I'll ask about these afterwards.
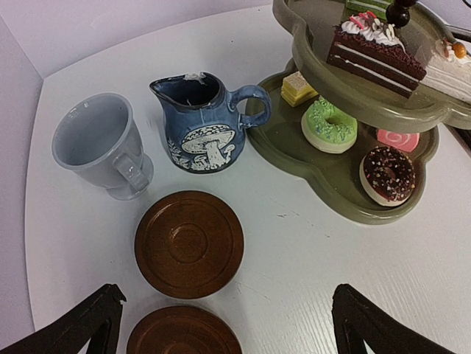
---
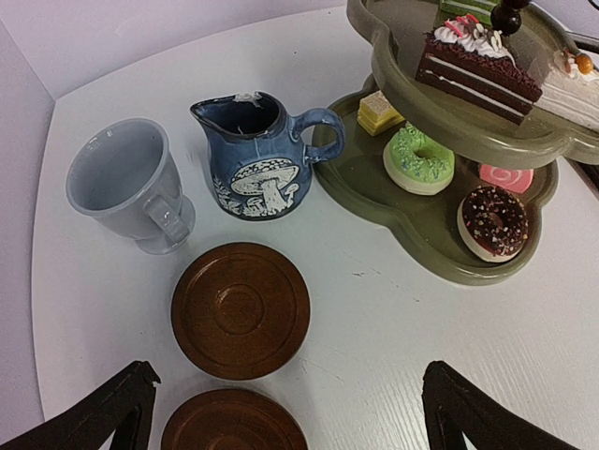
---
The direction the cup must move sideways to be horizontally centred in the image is right.
